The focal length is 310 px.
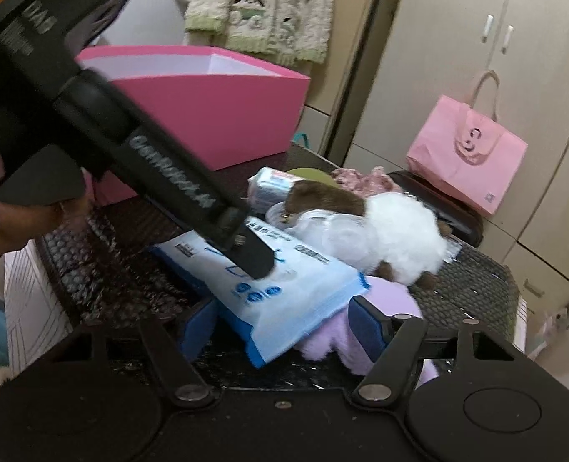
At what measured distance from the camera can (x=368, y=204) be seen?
0.24 metres

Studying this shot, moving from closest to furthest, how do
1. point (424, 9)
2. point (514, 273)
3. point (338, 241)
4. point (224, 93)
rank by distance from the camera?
point (338, 241)
point (224, 93)
point (424, 9)
point (514, 273)

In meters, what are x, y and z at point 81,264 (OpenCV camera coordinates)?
(-0.141, 0.023, 0.182)

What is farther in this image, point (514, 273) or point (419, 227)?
point (514, 273)

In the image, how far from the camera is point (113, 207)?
24.0cm

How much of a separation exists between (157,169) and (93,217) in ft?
0.56

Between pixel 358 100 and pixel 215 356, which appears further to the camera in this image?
pixel 358 100

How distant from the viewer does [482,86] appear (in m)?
0.75

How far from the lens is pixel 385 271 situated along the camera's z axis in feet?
0.72

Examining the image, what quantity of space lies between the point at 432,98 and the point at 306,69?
0.54 metres

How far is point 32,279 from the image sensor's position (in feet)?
0.52

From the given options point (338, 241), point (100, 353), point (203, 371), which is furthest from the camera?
point (338, 241)

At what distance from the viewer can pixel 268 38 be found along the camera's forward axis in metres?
0.91

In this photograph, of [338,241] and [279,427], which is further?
[338,241]

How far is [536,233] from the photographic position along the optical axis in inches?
31.14

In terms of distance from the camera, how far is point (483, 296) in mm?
276

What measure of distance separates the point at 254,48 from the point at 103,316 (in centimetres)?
99.3

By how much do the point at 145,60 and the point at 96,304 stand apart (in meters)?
0.36

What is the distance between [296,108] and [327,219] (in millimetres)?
224

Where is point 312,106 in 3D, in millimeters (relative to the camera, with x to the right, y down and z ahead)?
(121, -543, 1280)

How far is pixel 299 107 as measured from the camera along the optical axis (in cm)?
39.1

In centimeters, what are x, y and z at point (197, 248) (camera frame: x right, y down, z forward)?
(-5.6, 1.1, 19.5)

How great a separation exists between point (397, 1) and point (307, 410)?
1.31m
